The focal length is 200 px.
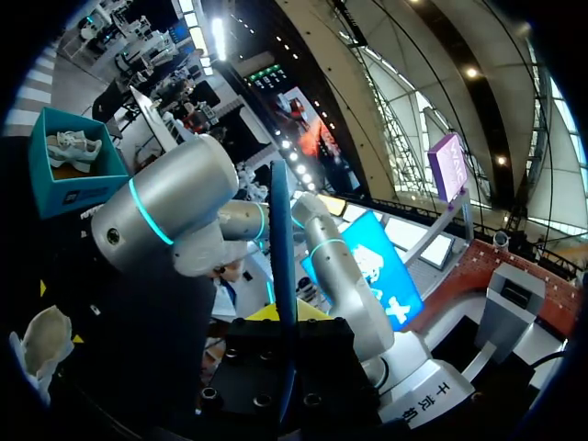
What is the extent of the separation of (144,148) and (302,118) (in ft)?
17.414

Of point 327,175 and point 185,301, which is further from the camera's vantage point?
point 327,175

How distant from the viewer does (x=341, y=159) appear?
649.6 centimetres

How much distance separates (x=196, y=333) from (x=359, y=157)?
6.328 meters

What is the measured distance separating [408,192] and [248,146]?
541.3 cm

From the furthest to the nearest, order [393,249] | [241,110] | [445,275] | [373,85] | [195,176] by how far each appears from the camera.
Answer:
1. [241,110]
2. [373,85]
3. [445,275]
4. [393,249]
5. [195,176]

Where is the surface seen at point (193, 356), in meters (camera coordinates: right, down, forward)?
(-0.325, 0.434, 0.469)

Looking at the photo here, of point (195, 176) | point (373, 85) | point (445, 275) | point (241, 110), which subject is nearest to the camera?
point (195, 176)

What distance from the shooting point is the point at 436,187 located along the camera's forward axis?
1.661 meters

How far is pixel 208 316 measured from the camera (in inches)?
28.23

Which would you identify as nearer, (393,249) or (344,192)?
(393,249)

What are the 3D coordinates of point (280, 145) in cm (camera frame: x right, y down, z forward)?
(-39.6, -272.4, 628.9)

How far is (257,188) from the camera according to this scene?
340.9cm

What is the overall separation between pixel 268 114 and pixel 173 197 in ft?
22.716

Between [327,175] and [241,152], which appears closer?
[241,152]

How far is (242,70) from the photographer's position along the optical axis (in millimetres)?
5193

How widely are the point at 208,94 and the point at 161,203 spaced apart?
23.943 feet

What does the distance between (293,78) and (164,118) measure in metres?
5.449

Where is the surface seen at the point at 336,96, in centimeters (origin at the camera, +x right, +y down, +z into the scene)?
(138.5, -401.6, 498.2)

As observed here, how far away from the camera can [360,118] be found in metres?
5.190

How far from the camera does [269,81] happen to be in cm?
553.1

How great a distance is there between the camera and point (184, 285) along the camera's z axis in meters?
0.705

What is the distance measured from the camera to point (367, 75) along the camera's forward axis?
4672mm
